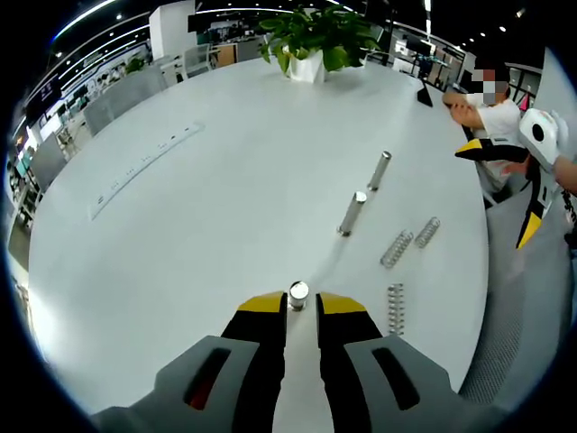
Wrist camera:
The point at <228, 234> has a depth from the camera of 193 millimeters.
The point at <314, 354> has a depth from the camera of 127 millimeters.
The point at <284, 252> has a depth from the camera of 184 millimeters.
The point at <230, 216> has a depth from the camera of 206 millimeters.
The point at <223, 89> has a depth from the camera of 488 millimeters.
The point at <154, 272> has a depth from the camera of 158 millimeters.
